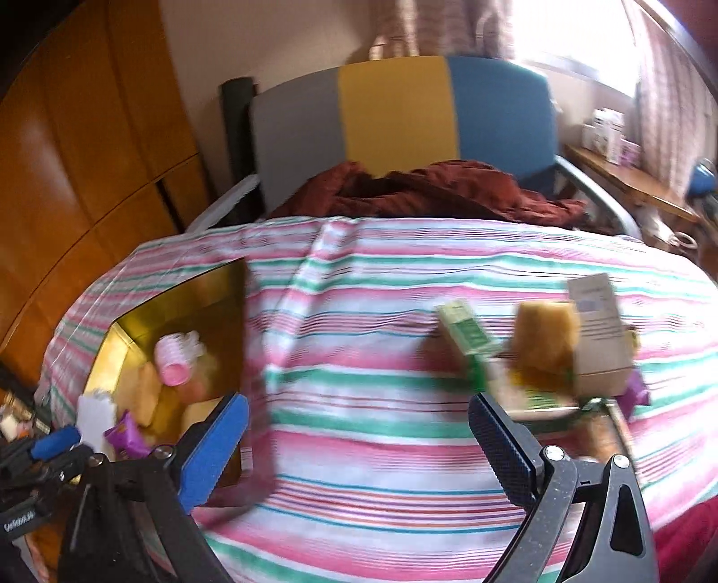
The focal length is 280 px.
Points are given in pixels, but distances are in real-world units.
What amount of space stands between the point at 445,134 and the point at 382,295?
0.741 metres

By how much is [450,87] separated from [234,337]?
94.1 cm

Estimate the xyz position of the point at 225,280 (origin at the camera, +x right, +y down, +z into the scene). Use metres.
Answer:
(-0.179, -0.046, 0.342)

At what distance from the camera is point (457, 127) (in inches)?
27.58

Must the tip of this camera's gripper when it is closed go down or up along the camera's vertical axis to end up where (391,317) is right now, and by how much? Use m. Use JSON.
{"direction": "up", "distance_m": 0.033}

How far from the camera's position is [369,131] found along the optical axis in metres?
0.777

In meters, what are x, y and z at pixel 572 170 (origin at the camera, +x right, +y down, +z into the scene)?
(0.703, -0.470, 0.603)

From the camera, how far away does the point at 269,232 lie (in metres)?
0.483

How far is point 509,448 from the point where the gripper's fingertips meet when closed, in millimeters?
75

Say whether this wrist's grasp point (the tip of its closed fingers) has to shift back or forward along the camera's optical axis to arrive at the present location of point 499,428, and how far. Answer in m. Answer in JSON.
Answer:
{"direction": "back", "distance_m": 0.047}

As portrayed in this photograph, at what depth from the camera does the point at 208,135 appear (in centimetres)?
107.8

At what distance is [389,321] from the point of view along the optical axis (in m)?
0.283

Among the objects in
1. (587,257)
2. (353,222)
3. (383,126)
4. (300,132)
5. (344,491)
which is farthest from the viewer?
(300,132)

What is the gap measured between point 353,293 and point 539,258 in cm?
26.6

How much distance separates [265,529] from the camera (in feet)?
0.499

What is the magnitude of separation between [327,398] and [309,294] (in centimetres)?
15.5

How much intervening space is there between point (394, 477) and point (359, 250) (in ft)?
0.967

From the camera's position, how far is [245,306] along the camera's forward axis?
25.6cm

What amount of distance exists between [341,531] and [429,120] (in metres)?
0.990

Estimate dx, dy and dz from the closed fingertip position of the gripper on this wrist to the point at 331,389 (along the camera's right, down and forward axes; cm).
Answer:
(-2.4, 3.0, 11.0)

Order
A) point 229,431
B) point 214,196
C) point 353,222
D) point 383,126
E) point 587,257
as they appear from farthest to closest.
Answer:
point 214,196
point 383,126
point 353,222
point 587,257
point 229,431

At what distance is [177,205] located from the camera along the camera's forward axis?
1.042 meters

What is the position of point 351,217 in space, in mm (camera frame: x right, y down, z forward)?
(-13, -193, 529)

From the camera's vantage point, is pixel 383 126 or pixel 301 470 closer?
pixel 301 470

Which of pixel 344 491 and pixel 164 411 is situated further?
pixel 164 411

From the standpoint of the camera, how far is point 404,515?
154 mm

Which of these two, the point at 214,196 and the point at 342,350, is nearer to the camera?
the point at 342,350
